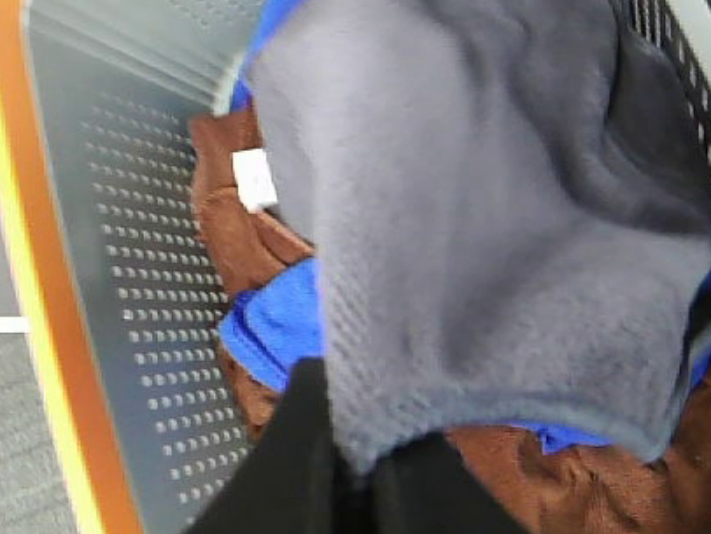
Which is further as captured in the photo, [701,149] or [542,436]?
[542,436]

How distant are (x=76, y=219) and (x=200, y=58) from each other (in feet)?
0.515

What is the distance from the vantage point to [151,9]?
0.439 metres

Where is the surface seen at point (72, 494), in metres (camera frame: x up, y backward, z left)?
(-0.084, -0.328, 0.105)

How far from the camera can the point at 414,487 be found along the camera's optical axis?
86 mm

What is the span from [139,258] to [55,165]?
0.061 m

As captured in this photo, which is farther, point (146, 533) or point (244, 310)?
point (244, 310)

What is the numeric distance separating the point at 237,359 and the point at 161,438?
6.5cm

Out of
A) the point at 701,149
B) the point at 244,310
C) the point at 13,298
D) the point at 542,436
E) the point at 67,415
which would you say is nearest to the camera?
the point at 67,415

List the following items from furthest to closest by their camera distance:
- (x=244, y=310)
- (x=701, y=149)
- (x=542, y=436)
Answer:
(x=244, y=310) → (x=542, y=436) → (x=701, y=149)

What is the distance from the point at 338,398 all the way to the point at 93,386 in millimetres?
269

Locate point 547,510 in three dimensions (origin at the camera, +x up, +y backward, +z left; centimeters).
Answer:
(-10.4, -38.6, -8.2)

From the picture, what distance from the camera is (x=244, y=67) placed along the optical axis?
50.9 cm

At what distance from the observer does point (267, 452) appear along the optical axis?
0.092m

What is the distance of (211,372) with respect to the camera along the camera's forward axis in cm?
43.2

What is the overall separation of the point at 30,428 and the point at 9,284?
1.033m

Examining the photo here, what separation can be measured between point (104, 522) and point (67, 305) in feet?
0.278

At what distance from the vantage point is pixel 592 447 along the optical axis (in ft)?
1.286

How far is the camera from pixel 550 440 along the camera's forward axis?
399mm

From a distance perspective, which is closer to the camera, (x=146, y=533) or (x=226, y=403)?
(x=146, y=533)

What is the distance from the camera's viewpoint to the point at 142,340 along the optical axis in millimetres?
388

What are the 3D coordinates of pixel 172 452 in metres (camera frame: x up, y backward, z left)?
(-0.079, -0.377, 0.078)

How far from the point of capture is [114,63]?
1.443 ft
